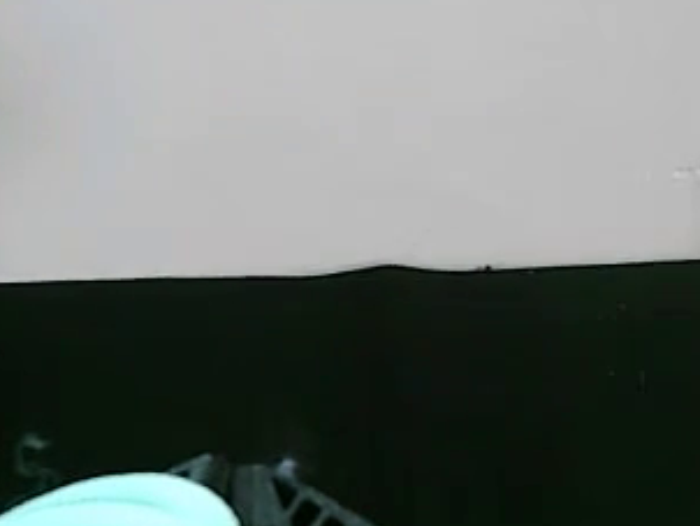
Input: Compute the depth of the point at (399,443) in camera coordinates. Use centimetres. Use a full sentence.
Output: From the look of it, the point at (399,443) is 42.5 centimetres from the camera.
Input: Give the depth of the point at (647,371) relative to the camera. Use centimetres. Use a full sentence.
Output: Relative to the camera, the point at (647,371) sits at a depth of 44.7 centimetres.
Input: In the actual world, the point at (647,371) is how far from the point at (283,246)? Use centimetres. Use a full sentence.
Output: The distance of the point at (647,371) from the point at (283,246) is about 16.2 centimetres.
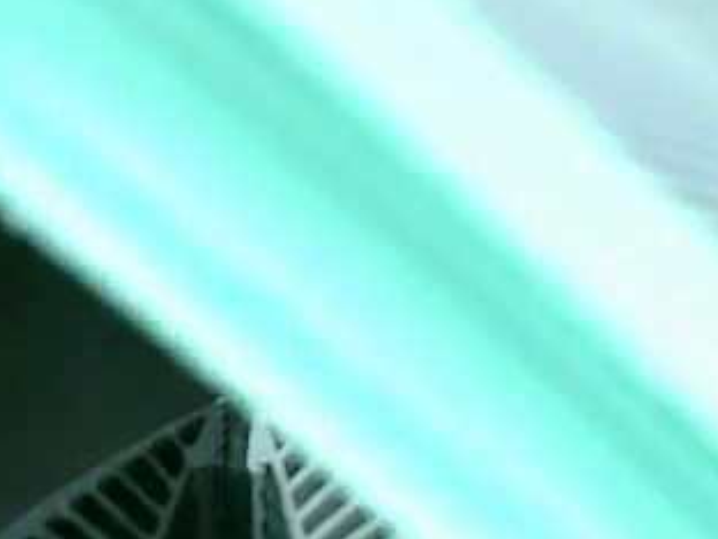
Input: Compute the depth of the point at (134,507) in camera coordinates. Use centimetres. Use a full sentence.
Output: From the look of it, the point at (134,507) is 11.1 centimetres from the camera.
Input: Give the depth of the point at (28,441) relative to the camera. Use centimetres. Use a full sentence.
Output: Relative to the camera, the point at (28,441) sits at a depth of 23.5 centimetres.
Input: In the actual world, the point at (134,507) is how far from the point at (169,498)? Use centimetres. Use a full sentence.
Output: The distance of the point at (134,507) from the point at (169,498) is about 0.5 centimetres.
